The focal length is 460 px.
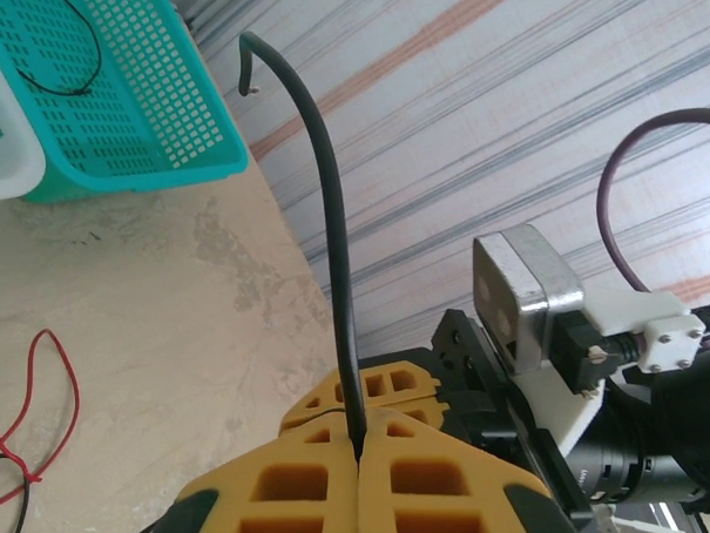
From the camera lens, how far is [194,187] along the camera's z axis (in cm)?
62.7

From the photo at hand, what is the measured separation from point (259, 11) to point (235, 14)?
0.166 feet

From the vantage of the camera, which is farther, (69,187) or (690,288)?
(690,288)

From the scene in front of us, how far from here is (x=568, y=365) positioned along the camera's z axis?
0.15 meters

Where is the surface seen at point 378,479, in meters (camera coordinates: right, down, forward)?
(0.003, 0.030, 0.065)

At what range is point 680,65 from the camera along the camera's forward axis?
0.62 m

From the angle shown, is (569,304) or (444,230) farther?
(444,230)

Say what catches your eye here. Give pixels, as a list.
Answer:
- black strand (335, 220)

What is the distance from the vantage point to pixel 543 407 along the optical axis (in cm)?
18.1

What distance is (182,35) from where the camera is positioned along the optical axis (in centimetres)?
55.5

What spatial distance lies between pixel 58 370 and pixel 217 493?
1.326 feet

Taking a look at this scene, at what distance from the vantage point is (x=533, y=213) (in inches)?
28.68

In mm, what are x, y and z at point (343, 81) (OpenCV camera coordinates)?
(-20, -315, 776)

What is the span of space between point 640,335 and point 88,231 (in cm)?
48.5

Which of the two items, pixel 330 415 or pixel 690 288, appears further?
pixel 690 288

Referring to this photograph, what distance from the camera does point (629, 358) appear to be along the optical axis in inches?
5.94

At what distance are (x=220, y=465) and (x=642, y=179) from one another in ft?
2.25

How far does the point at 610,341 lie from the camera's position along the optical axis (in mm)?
151
